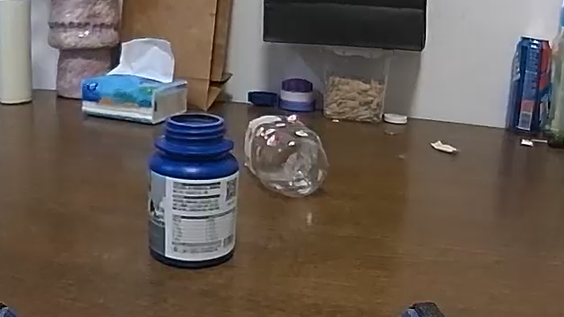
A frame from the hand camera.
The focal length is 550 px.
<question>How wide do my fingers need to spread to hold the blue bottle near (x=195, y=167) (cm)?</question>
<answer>Approximately 5.9 cm.</answer>
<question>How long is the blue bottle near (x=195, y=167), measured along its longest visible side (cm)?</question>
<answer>That's around 10.6 cm.</answer>
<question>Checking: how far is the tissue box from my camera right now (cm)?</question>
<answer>The depth is 80.1 cm.</answer>
